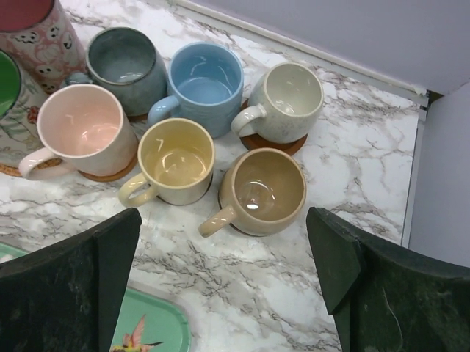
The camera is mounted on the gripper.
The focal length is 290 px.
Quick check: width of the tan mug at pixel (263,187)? Approx. 9.1 centimeters
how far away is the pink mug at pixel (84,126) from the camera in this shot Approx. 35.4 centimeters
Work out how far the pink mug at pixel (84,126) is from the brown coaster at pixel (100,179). Approx. 7.1 centimeters
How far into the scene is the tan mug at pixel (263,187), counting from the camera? Approx. 39.1 centimeters
